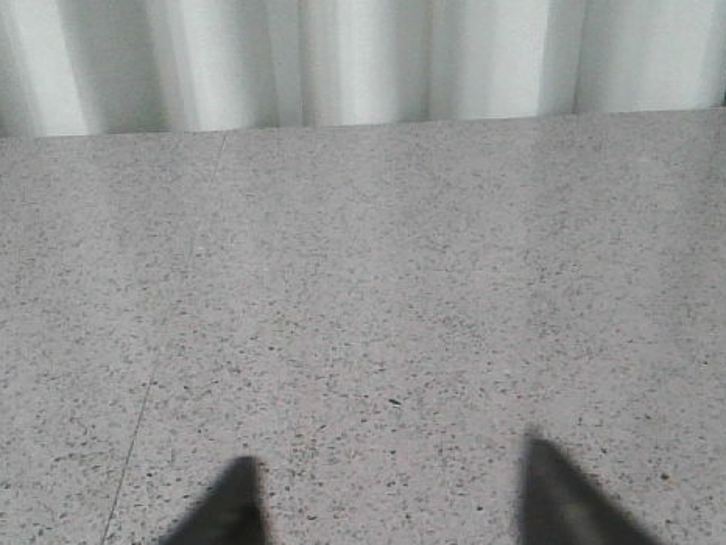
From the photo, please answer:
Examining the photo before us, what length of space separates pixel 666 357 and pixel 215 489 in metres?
0.347

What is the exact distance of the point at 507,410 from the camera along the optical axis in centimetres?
36.8

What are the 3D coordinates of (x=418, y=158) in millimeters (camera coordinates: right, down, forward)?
(44, -92, 615)

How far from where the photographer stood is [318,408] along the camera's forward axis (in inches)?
14.72

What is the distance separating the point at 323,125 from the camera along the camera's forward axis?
2.281 feet

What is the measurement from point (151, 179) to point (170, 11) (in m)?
0.150

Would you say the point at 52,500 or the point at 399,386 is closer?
the point at 52,500

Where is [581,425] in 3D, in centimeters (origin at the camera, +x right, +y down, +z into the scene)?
(10.3, 7.2, 35.8)

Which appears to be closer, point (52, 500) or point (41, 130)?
point (52, 500)

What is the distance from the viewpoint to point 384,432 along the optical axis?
0.358 meters

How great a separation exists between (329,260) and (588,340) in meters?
0.168

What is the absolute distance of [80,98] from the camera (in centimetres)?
65.6

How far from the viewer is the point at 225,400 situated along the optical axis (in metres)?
0.380

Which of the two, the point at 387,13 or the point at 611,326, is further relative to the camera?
the point at 387,13

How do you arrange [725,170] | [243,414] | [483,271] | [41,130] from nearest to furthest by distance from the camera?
[243,414] < [483,271] < [725,170] < [41,130]

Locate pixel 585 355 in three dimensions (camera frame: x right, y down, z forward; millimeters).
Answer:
(117, 44, 400)

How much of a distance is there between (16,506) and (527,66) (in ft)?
1.709

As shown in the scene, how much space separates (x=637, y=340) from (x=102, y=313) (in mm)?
301

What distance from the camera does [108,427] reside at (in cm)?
36.7

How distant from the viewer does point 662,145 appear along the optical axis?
62.0 cm

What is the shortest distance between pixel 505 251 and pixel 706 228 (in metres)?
0.138

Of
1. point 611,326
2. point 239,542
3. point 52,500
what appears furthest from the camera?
point 611,326

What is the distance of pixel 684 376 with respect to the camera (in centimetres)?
38.5
